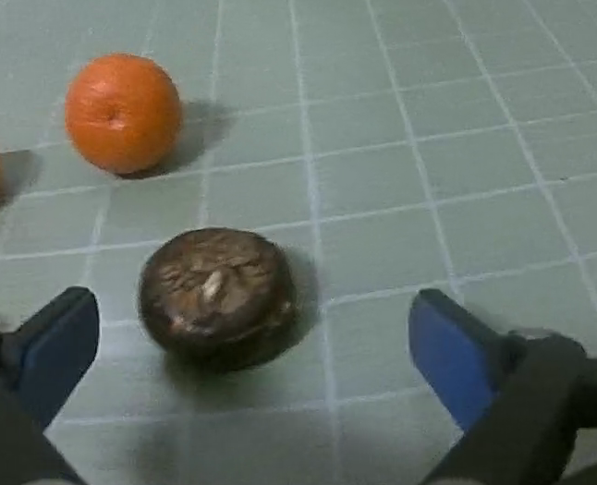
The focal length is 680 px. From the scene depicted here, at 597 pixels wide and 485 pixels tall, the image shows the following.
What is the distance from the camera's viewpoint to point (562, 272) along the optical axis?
0.184m

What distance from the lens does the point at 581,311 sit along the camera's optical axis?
173 millimetres

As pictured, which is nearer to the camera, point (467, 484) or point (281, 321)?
point (467, 484)

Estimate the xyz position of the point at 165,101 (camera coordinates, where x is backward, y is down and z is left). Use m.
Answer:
(-0.227, -0.048, 0.045)

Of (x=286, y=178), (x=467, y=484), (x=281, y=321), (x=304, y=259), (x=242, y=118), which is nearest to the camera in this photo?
(x=467, y=484)

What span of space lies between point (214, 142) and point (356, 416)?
12.8 cm

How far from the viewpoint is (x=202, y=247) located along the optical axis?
178mm

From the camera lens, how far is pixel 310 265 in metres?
0.202

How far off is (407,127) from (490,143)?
0.102 ft

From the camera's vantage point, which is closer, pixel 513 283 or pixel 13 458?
pixel 13 458

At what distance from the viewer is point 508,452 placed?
0.068 meters

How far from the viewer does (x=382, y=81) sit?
0.872 ft

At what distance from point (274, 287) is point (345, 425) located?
3.8 centimetres

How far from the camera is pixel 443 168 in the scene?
0.223 m

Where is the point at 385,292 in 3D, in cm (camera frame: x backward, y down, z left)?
(-18.9, 1.4, -2.4)

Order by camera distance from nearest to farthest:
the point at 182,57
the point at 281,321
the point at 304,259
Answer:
the point at 281,321
the point at 304,259
the point at 182,57

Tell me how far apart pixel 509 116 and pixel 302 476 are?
14.9 centimetres

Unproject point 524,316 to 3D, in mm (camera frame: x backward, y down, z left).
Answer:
(-175, 21, -60)

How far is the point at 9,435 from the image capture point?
0.069m

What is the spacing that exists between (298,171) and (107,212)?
0.067 m

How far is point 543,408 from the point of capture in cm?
7.6

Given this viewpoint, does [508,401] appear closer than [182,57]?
Yes

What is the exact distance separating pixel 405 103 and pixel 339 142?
0.105 feet
